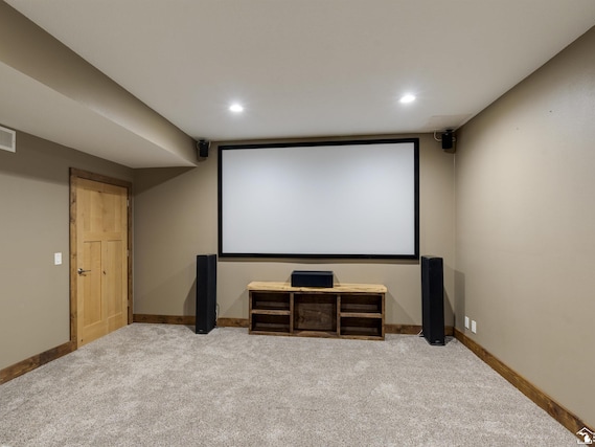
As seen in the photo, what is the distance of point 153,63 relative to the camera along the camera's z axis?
2.45 metres

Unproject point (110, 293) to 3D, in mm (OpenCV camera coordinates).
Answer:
(-2552, 955, 4283)

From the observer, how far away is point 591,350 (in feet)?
7.05

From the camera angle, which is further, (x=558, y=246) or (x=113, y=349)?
(x=113, y=349)

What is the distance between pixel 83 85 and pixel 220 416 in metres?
2.68

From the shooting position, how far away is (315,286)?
166 inches

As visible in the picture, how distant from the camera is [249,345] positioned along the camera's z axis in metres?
3.85

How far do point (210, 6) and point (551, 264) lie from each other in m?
2.95

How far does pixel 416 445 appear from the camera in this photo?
6.83 feet

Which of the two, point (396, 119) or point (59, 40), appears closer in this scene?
point (59, 40)

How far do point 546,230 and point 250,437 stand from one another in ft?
8.67

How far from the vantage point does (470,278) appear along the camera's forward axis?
3868 mm

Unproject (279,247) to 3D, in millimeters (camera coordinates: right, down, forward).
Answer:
(-260, 343, 4579)

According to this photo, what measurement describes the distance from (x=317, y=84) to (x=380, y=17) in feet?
3.12

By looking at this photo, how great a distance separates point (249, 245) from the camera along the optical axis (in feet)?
15.2

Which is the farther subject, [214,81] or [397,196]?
[397,196]

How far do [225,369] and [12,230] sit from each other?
7.84 feet

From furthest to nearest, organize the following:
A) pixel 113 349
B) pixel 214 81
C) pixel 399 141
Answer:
pixel 399 141 > pixel 113 349 > pixel 214 81

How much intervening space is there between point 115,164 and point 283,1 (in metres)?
3.59

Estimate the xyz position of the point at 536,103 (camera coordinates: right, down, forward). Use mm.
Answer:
(1919, -966, 2686)

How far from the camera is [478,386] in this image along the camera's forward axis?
2900 millimetres

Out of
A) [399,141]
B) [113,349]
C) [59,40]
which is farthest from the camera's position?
[399,141]

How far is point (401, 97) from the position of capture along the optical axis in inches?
126
